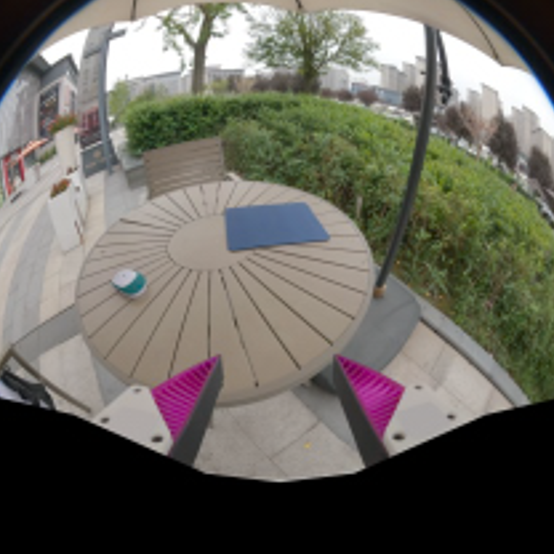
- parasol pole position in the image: (424, 121)
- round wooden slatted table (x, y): (222, 307)
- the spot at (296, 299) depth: 0.436 m
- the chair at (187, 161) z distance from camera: 1.105 m
